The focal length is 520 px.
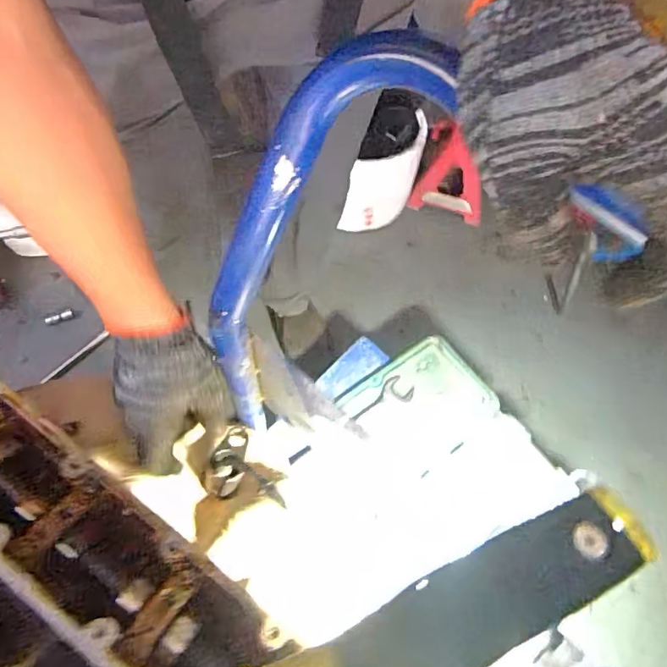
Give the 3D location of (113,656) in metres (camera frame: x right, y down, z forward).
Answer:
(-0.133, 0.194, 0.322)

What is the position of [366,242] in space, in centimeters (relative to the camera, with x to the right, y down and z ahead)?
(7.9, -21.6, 121.5)

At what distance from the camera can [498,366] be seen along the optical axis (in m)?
1.13

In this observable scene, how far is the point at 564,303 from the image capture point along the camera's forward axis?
118.8 cm

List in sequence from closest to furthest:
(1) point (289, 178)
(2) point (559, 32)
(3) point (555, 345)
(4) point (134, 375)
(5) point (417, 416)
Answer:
(2) point (559, 32) < (1) point (289, 178) < (4) point (134, 375) < (5) point (417, 416) < (3) point (555, 345)

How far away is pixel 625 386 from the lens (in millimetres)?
1146

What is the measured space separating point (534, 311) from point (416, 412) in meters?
0.48

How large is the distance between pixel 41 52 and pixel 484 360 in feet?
3.29

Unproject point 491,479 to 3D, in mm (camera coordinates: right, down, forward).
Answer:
(248, 227, 822)

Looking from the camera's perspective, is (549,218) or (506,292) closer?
(549,218)

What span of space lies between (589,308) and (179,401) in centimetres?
104.6

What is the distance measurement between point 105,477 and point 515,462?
64.6cm

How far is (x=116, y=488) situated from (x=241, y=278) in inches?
7.00

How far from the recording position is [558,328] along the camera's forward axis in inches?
46.34

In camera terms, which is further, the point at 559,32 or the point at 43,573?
the point at 43,573

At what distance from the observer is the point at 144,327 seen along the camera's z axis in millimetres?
409

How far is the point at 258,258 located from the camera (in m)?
0.37

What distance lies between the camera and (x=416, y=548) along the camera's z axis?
31.34 inches

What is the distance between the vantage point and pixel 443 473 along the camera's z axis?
0.84m

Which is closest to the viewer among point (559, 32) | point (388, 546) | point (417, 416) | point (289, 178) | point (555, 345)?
point (559, 32)

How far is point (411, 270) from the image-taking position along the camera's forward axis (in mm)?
1214

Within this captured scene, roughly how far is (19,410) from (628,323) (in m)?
1.23

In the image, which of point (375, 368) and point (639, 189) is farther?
point (375, 368)
